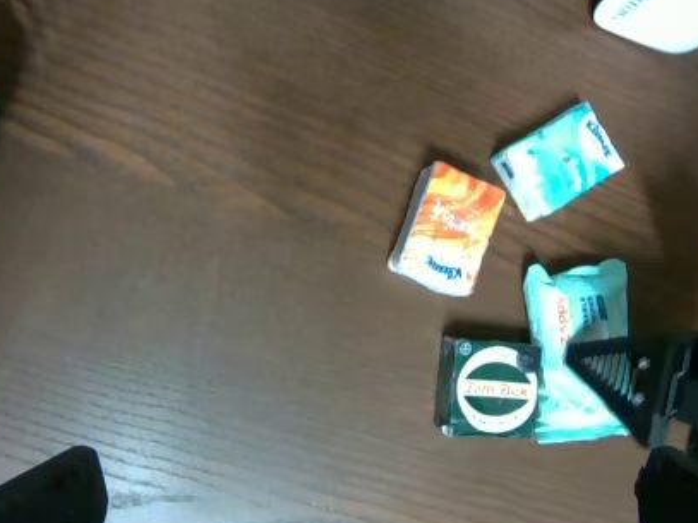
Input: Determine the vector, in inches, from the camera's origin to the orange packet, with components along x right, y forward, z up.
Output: [2.2, 13.8, 1.8]
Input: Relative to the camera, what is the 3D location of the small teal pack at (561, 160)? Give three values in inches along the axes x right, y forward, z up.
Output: [5.1, 14.5, 3.2]
